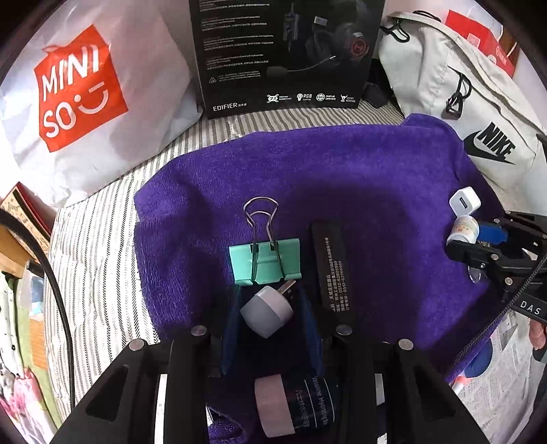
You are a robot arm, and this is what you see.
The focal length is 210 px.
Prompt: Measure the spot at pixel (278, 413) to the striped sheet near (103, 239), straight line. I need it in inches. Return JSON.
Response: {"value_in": 7.6}

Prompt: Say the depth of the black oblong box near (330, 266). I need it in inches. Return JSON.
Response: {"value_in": 4.9}

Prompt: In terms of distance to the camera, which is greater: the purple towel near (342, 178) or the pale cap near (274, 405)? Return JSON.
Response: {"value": "purple towel"}

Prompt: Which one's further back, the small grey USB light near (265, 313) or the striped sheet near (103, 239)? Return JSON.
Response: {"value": "striped sheet"}

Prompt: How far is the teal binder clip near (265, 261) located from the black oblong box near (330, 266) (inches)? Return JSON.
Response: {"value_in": 1.6}

